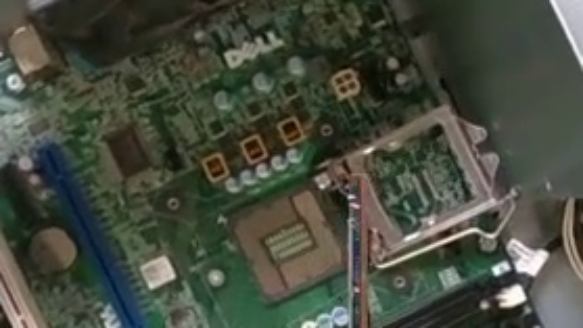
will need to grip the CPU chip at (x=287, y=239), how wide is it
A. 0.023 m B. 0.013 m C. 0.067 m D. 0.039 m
D
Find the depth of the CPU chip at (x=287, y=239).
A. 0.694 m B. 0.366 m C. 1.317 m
B
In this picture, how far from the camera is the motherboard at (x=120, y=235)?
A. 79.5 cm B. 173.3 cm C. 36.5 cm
C
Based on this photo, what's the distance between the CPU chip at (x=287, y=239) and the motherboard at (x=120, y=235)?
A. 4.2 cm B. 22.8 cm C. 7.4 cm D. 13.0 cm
C
